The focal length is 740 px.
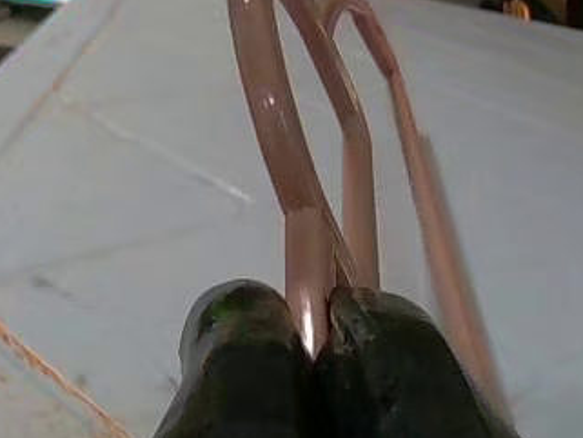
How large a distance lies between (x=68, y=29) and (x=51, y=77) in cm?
9.3

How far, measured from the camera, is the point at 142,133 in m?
0.336

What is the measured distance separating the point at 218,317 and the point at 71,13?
1.501 ft

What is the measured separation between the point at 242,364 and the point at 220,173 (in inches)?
9.58

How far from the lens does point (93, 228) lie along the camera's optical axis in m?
0.255

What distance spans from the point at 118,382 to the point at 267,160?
0.107m

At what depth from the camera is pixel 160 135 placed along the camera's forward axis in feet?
1.105

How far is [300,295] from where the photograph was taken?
0.093m

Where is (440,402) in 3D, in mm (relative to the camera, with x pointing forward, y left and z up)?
(66, -13, -17)

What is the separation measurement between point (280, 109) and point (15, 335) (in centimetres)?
12.9

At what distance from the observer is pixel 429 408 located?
0.065 m

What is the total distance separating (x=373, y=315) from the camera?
0.079m

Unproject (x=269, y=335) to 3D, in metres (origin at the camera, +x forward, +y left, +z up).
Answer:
(0.078, 0.002, -0.012)

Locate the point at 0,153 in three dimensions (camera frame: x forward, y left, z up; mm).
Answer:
(295, 118, 26)

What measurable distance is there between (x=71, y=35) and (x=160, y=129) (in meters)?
0.150

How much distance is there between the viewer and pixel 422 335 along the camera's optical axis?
75mm

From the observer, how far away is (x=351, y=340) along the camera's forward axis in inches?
3.07

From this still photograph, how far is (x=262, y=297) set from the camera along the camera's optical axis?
0.087 meters
